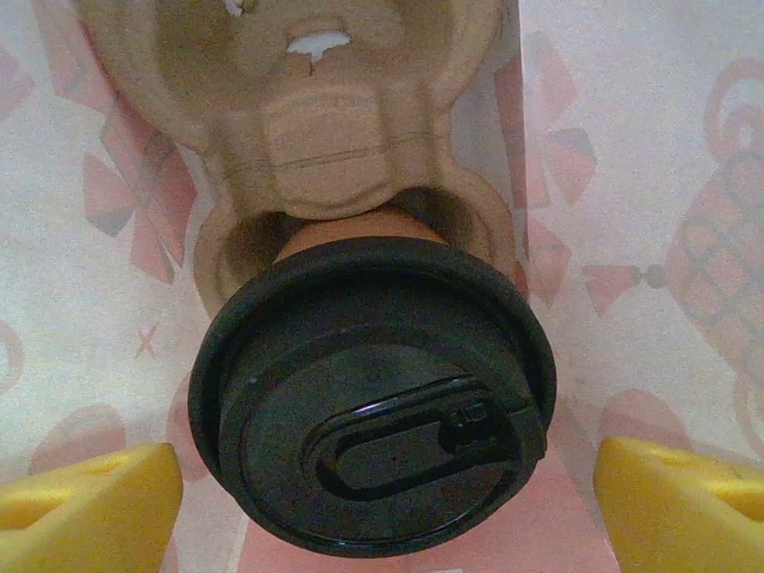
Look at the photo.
TCP correction for the takeout coffee at pixel <376, 406> (mm; count right and up as positive): -2, +19
the brown pulp carrier at pixel <336, 131> offset from fingertips along pointing direction (mm): 45
the brown pulp carrier at pixel <336, 131> L/R of the fingertips: left
wrist image vertical delta from the tool axis to the brown pulp carrier at pixel <336, 131> (mm; count up as positive): +58
